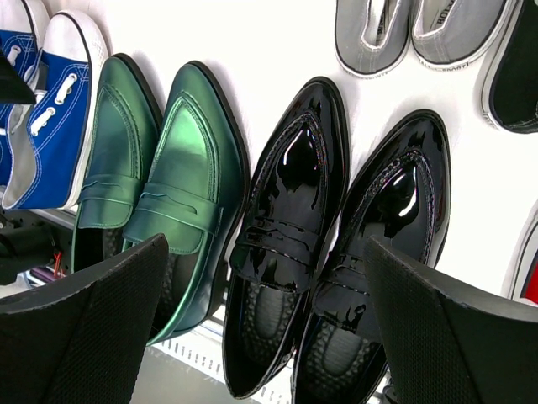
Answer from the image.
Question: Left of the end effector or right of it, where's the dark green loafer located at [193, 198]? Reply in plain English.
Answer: Going by the photo, left.

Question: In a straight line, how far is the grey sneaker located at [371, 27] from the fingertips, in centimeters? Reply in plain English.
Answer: That's about 19.6 centimetres.

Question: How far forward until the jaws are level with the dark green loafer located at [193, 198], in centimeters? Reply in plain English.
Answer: About 13.0 centimetres along the axis.

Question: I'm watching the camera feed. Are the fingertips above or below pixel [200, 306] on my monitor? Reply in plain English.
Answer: In the picture, the fingertips are above pixel [200, 306].

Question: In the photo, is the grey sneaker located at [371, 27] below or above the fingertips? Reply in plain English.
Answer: In the photo, the grey sneaker located at [371, 27] is above the fingertips.

